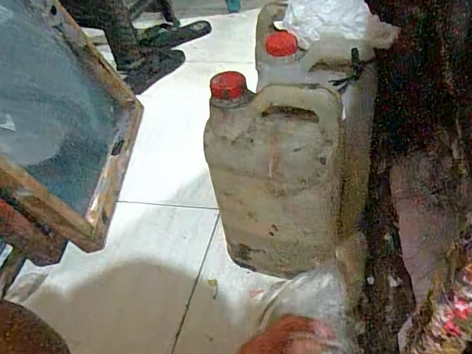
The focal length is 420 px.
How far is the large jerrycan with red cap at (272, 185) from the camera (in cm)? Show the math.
Edges: (272, 84), (272, 276)
True size ≈ 26.7 cm
Size in the image = 276 - 84 = 192 px
Distance from the camera = focal length * true size / size in the image = 420 * 26.7 / 192 = 58.4 cm
